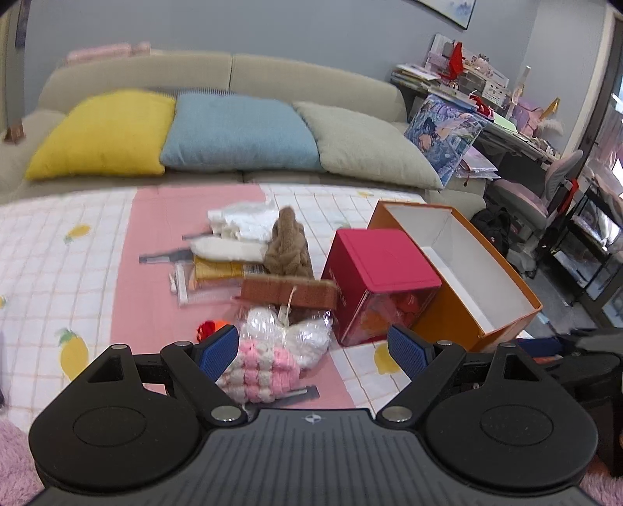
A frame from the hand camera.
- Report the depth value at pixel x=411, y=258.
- 375 millimeters from the camera.
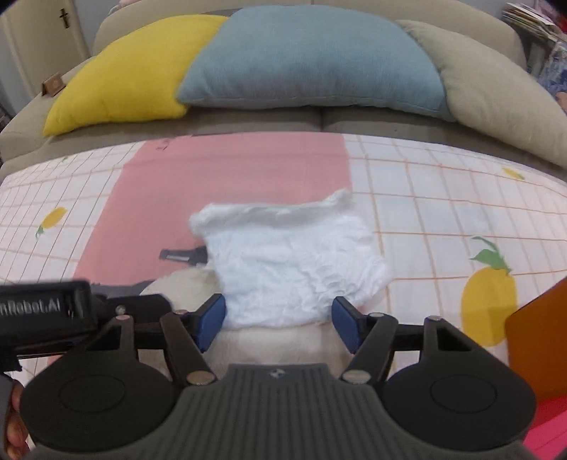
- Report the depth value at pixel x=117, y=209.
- 270 millimeters from the camera.
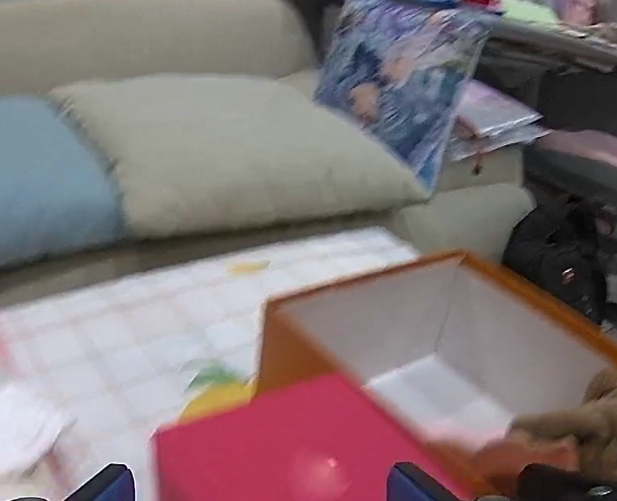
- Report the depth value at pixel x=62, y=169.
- 642 millimeters from the camera.
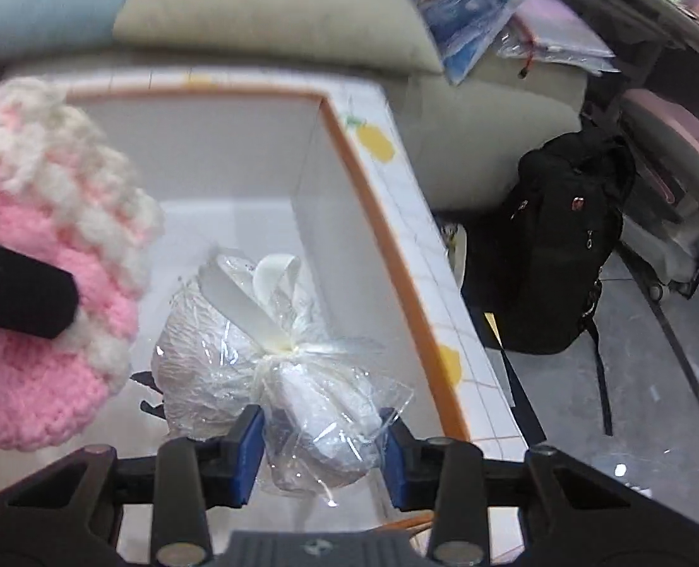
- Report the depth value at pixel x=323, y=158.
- 334 millimeters from the camera.
